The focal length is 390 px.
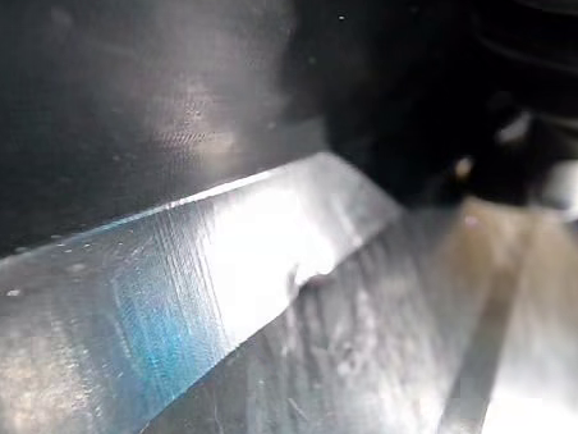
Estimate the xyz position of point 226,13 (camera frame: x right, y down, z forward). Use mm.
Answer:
(-8, -29, 56)

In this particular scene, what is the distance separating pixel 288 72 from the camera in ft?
0.215

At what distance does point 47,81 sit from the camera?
0.238 feet

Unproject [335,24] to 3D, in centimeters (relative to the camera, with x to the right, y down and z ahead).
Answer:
(0.8, -3.1, 6.2)

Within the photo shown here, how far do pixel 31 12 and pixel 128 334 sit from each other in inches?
2.00

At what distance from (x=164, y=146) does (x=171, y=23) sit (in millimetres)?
17

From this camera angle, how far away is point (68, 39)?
0.239 ft

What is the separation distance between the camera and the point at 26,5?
0.056 m

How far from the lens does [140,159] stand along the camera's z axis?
6.2 cm

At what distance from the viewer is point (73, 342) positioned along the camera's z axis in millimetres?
49

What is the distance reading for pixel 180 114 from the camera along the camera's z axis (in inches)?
2.36

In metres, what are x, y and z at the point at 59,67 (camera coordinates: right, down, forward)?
(-0.040, -0.026, 0.071)

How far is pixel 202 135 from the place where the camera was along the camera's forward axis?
0.062 metres

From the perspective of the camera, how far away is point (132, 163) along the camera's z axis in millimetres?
64

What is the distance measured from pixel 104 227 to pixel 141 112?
18 mm
